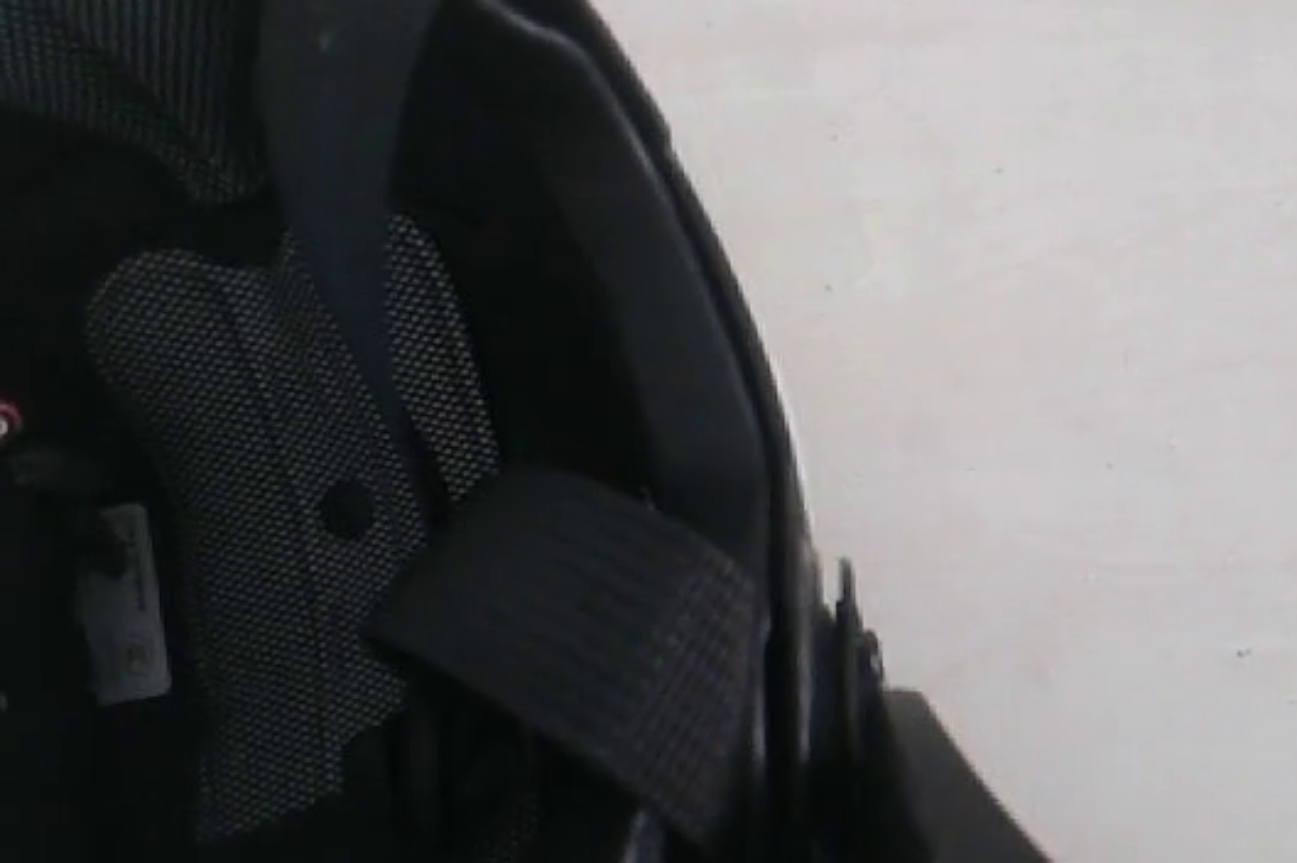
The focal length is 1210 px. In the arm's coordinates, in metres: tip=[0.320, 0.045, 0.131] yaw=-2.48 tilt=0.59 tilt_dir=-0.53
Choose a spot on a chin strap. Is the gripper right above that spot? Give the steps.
Chin strap: at (577, 621)
Where the gripper would land: (775, 777)
Error right in the picture: about -0.013 m
Error up in the picture: about 0.014 m
Picture right, in the arm's axes = (cos(yaw), sin(yaw)) = (cos(-2.48), sin(-2.48)) = (-0.789, -0.614)
Picture up, in the arm's axes = (-sin(yaw), cos(yaw)) = (0.614, -0.789)
Move = error right * picture right + error up * picture up = -0.013 * (-0.789, -0.614) + 0.014 * (0.614, -0.789) = (0.019, -0.003) m
Goal = tip + move = (0.320, 0.045) + (0.019, -0.003) = (0.339, 0.042) m
Length of the move = sqrt(0.019^2 + (-0.003)^2) = 0.019 m
Lined up (within 0.02 m)? 0.019 < 0.02, so yes
